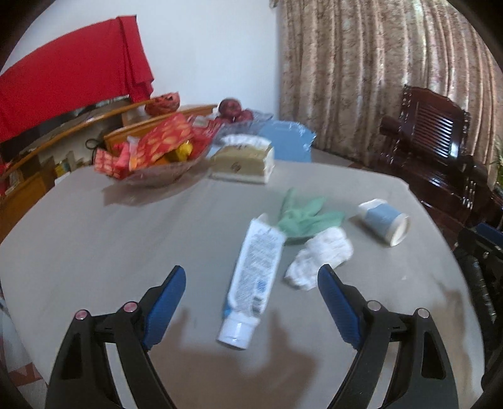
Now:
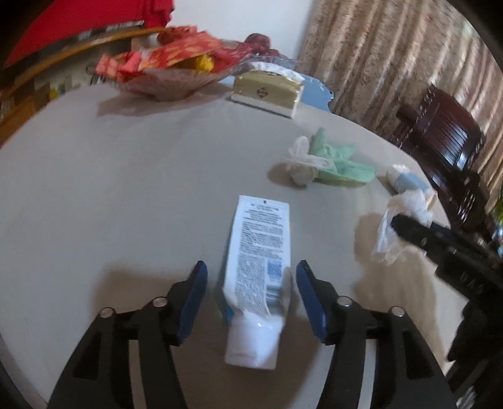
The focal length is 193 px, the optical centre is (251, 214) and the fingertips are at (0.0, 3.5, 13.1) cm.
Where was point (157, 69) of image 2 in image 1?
[144, 165]
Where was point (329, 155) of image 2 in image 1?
[292, 219]
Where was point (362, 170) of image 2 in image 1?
[327, 221]
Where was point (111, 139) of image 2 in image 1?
[119, 231]
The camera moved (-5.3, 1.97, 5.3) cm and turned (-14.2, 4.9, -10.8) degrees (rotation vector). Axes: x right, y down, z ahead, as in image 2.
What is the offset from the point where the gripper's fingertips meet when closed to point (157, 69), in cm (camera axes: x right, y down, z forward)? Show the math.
In image 1: (144, 165)
Lens distortion: too large to triangulate
Estimated depth ≈ 18.3 cm
Right of the camera ≈ -12.7 cm
Down from the camera ≈ -19.7 cm
Offset = (right, down, depth) − fingertips = (-12.7, -19.7, 18.3) − (0.0, 3.5, 13.1) = (-12.7, -23.2, 5.2) cm
Would closing now pinch that exact spot? no
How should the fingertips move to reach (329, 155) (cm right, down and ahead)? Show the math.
In image 1: (292, 219)
Lens distortion: too large to triangulate
Estimated depth ≈ 20.1 cm
Right of the camera ≈ 8.9 cm
Down from the camera ≈ -6.7 cm
Offset = (right, down, depth) − fingertips = (8.9, -6.7, 20.1) − (0.0, 3.5, 13.1) = (8.9, -10.2, 7.0) cm
Would closing now pinch that exact spot? no
